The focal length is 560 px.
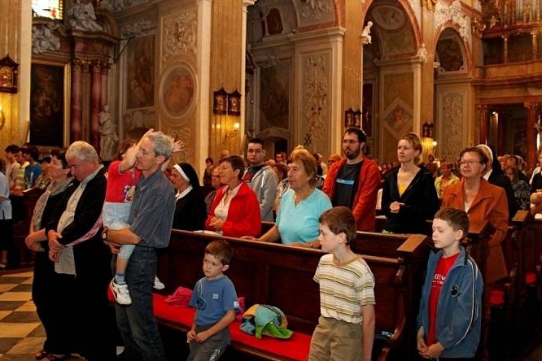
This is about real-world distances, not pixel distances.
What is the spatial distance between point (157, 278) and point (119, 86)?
500 inches

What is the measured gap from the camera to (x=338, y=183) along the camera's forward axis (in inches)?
201

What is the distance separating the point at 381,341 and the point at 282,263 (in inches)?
33.5

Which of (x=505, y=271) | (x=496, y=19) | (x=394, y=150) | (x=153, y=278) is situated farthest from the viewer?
(x=496, y=19)

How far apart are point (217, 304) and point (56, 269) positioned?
1.67m

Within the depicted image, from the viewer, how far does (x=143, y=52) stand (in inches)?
608

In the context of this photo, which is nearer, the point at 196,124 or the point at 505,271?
the point at 505,271

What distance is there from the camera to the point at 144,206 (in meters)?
3.52

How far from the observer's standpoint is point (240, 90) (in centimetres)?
1260

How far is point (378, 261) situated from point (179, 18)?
10487mm

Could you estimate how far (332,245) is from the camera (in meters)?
2.92

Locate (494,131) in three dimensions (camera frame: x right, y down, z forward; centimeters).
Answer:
(1008, -222, 2483)

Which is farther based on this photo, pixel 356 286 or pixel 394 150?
pixel 394 150

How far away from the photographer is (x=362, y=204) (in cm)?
478

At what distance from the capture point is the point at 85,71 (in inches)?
644

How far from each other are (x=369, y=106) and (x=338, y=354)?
18.8 m

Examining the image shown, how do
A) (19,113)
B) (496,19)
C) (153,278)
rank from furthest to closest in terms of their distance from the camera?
1. (496,19)
2. (19,113)
3. (153,278)

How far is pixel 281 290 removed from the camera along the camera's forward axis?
3.86 m

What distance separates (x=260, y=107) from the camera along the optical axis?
18.1 m

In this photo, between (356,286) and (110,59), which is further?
(110,59)

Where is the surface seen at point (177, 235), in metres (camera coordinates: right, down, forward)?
(-0.77, 0.45, 4.58)

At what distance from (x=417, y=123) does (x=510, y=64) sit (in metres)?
6.09

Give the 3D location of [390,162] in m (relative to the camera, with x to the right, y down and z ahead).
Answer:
(4.20, -0.64, 19.47)
